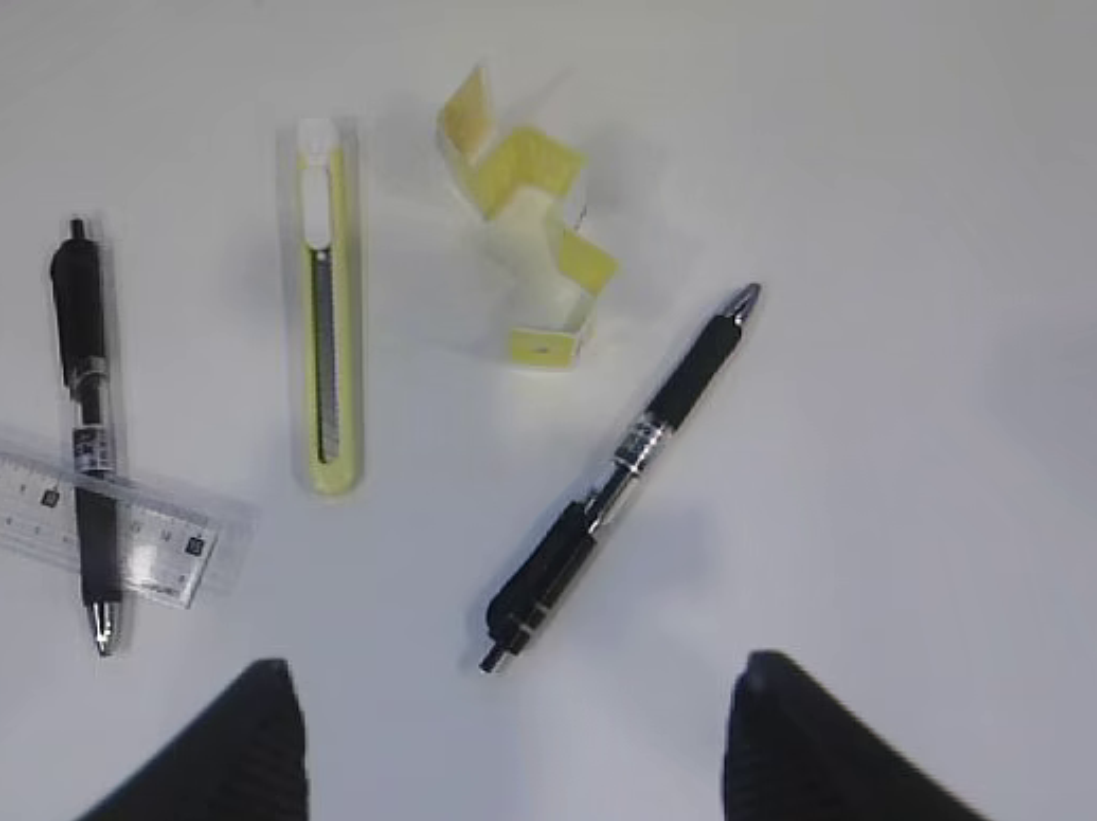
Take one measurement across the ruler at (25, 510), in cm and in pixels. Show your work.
Physical size ≈ 3.2 cm
Opposite edges: (12, 552), (42, 457)
Size in pixels = √((42 − 12)² + (552 − 457)²) = 100 px
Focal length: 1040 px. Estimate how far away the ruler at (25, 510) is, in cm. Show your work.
Distance from the camera = focal length × physical size / size in pixels = 1040 × 3.2 / 100 = 33.3 cm
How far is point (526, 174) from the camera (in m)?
0.34
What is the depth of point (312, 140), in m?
0.36
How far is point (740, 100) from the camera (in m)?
0.35
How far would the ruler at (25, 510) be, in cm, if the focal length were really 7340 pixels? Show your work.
Distance from the camera = focal length × physical size / size in pixels = 7340 × 3.2 / 100 = 234.9 cm
